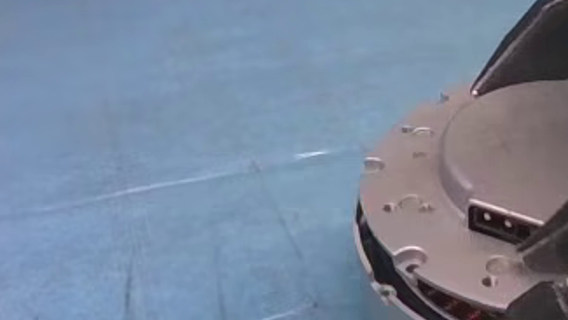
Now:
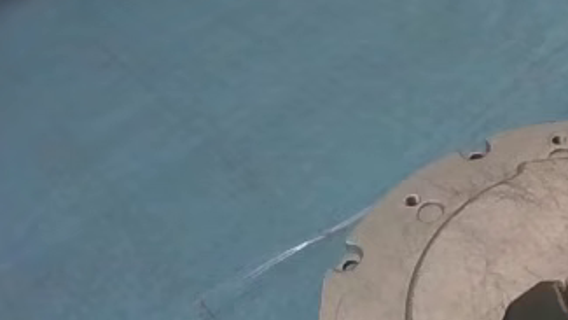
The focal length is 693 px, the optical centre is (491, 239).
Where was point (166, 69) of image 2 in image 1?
[284, 13]
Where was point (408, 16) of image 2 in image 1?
[481, 35]
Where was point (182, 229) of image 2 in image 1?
[256, 114]
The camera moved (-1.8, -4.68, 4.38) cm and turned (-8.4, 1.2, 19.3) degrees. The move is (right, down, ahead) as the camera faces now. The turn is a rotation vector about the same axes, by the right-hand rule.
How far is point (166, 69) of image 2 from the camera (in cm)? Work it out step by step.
Same point in image 1: (284, 13)
Lens distortion: small
With the camera's turn undone = (284, 13) rotated by (8.4, -1.2, -19.3) degrees = (172, -15)
Disparity in y = -15 - 69 = -84 px
Pixels from centre = -15 - 239 = -254 px
Depth = (focal length × move down - pixels from centre × move ahead) / disparity = (693 × (-4.68) - (-254) × 4.38) / (-84) = (-3243.24 - (-1112.52)) / (-84) = -2130.72 / (-84) = 25.4 cm
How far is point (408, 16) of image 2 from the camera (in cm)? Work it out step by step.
Same point in image 1: (481, 35)
Lens distortion: small
With the camera's turn undone = (481, 35) rotated by (8.4, -1.2, -19.3) degrees = (377, -61)
Disparity in y = -61 - 16 = -77 px
Pixels from centre = -61 - 239 = -300 px
Depth = (focal length × move down - pixels from centre × move ahead) / disparity = (693 × (-4.68) - (-300) × 4.38) / (-77) = (-3243.24 - (-1314)) / (-77) = -1929.24 / (-77) = 25.1 cm
